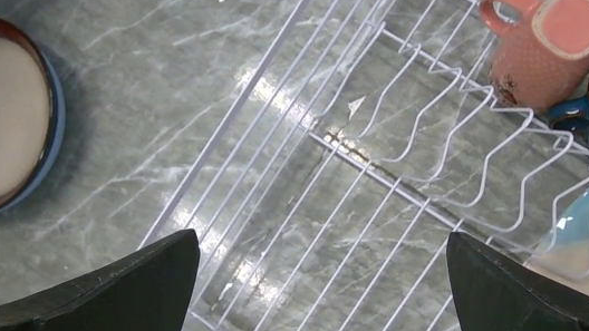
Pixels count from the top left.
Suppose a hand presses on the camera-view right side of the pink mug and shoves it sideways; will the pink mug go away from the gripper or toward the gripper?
Toward the gripper.
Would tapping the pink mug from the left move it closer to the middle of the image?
No.
